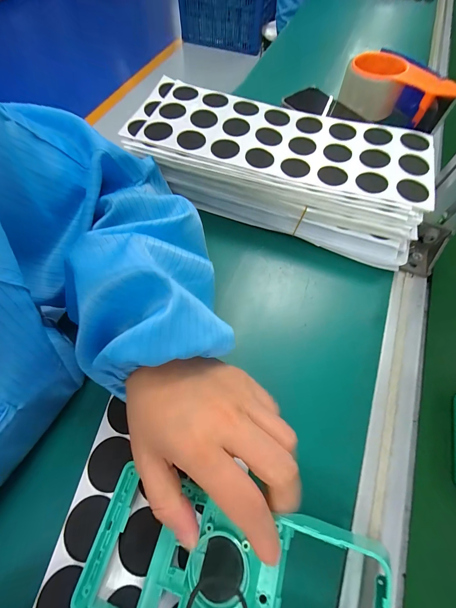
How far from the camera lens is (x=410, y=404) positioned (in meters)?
0.23

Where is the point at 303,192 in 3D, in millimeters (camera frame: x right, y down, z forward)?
(75, -110, 255)

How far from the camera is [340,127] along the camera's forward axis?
0.29m

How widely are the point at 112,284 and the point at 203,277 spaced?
2.93 inches

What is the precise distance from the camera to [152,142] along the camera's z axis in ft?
0.89

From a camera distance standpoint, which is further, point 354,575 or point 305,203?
point 305,203

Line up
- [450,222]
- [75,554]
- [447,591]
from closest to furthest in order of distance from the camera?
[75,554] < [447,591] < [450,222]

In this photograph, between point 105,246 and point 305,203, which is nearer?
point 105,246

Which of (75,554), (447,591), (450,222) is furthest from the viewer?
(450,222)

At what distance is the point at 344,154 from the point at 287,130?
2.80 inches

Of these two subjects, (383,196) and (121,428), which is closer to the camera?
(121,428)

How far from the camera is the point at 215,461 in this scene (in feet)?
0.43

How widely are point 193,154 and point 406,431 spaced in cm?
32.7

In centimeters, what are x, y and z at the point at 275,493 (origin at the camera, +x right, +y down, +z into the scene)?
(2.5, 9.8, 13.4)

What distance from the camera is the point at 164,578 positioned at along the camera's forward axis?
156 mm

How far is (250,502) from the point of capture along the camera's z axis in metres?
0.13

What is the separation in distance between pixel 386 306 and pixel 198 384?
0.22m

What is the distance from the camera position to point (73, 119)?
202 millimetres

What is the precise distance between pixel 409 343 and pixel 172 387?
9.32 inches

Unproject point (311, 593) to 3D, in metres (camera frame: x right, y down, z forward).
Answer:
(0.057, 0.198, 0.177)

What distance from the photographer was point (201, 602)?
6.13 inches

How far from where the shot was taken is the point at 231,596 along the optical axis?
0.16 meters

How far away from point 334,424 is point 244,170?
25.4 cm
